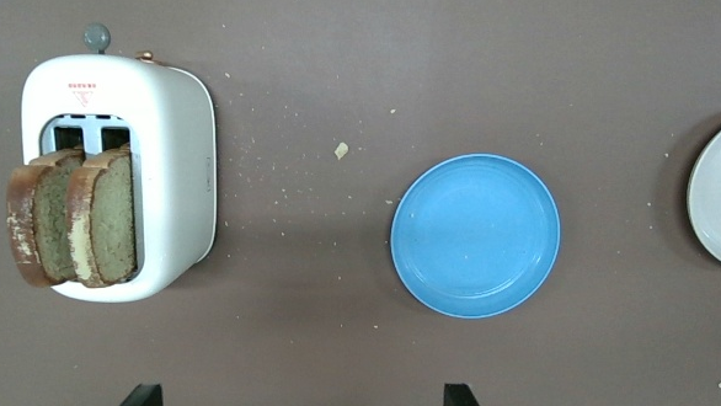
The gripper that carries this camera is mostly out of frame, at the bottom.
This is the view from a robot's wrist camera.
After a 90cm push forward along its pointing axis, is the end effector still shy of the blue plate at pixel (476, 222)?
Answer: No
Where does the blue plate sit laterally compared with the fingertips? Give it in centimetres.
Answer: Measured left/right from the fingertips, the blue plate sits 18cm right.
